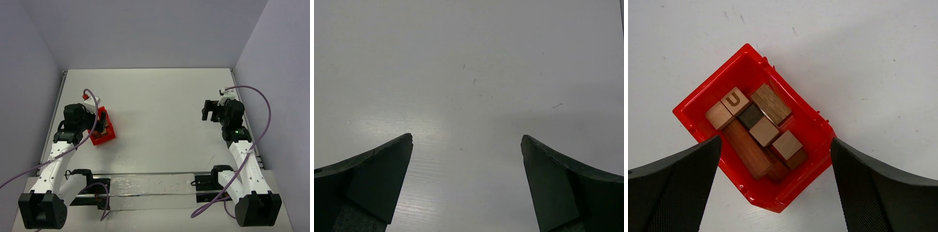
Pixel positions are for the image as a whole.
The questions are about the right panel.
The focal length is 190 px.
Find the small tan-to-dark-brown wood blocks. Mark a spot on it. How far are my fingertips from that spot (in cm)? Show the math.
Where the fingertips would meet: at (774, 139), depth ≈ 14.9 cm
Small tan-to-dark-brown wood blocks: at (761, 131), depth ≈ 25.6 cm
Forward = object depth - fingertip depth = 25.6 - 14.9 = 10.7 cm
Right of the fingertips ≈ -2.2 cm
Down from the fingertips ≈ 0.1 cm
Total distance = √(forward² + right² + down²) = √(10.7² + (-2.2)² + 0.1²) = 10.9 cm
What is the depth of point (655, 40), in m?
0.310
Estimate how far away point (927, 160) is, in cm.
27.0
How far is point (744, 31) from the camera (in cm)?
30.3
